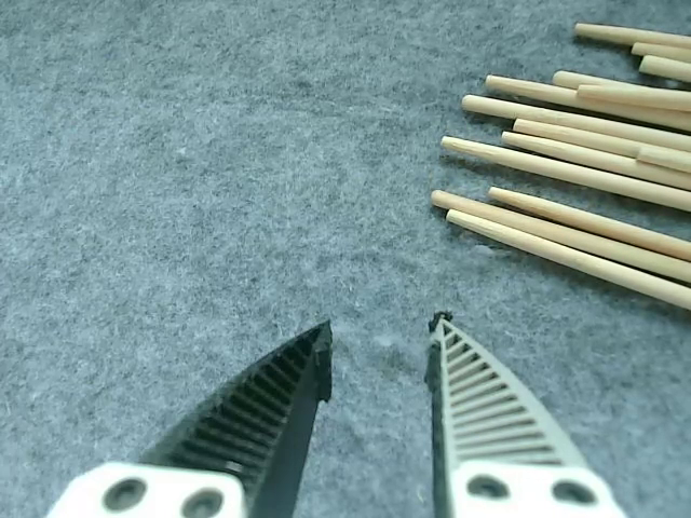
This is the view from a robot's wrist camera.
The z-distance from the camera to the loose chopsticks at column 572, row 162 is 16.4cm.
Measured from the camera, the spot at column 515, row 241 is 15.9cm away.
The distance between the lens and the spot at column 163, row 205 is 20.7cm.
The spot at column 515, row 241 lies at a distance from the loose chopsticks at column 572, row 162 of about 3.4cm.
